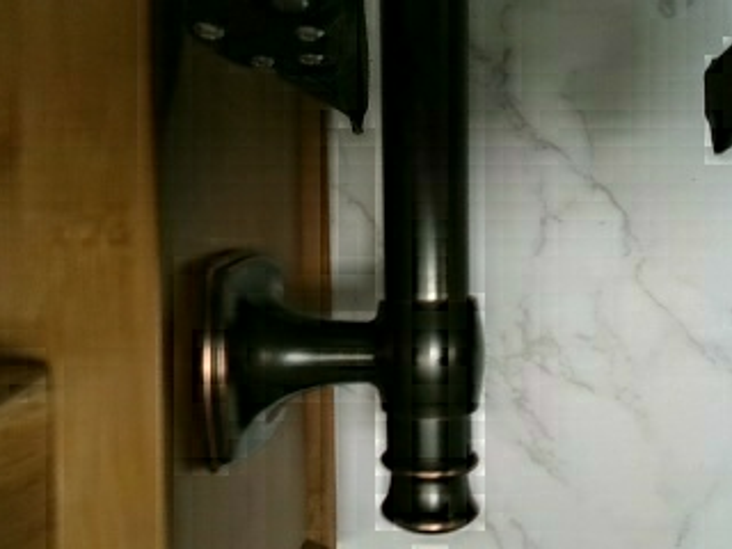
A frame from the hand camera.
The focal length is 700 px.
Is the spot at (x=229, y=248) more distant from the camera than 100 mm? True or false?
true
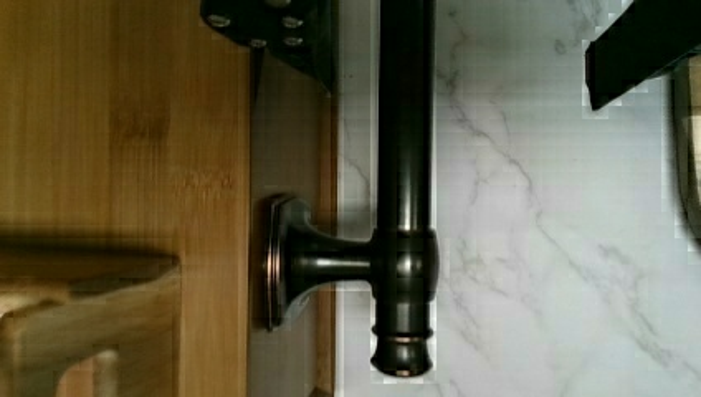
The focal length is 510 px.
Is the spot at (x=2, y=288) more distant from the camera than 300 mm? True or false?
false
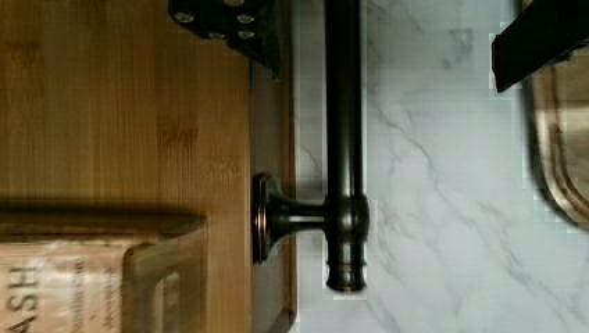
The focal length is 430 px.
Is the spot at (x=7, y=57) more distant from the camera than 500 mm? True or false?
false
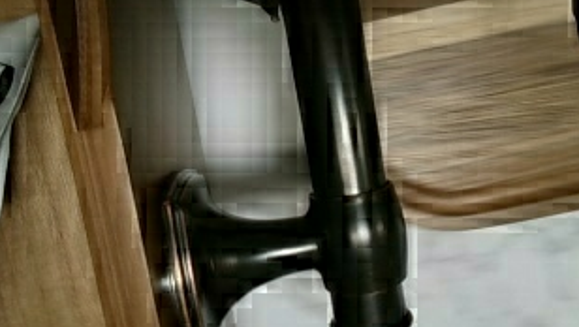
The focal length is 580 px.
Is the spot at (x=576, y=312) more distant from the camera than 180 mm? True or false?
true
